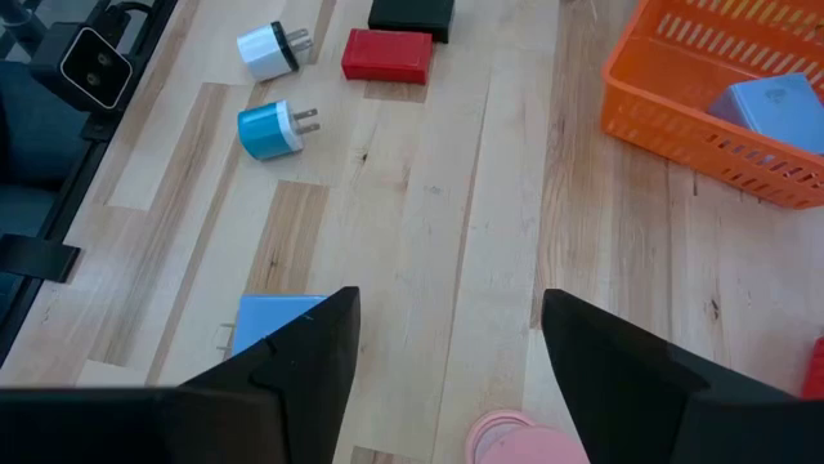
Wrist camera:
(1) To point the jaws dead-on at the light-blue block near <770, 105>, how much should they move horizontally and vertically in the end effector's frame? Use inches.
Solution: right: 7.9 in and up: 1.6 in
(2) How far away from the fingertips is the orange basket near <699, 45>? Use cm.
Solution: approximately 30.0 cm
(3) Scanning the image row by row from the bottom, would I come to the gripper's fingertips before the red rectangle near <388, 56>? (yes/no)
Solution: yes
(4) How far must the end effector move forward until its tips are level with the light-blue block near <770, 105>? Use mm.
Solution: approximately 160 mm
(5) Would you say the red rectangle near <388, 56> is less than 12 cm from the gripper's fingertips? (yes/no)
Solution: no
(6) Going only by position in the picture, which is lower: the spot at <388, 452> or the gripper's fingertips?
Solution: the spot at <388, 452>
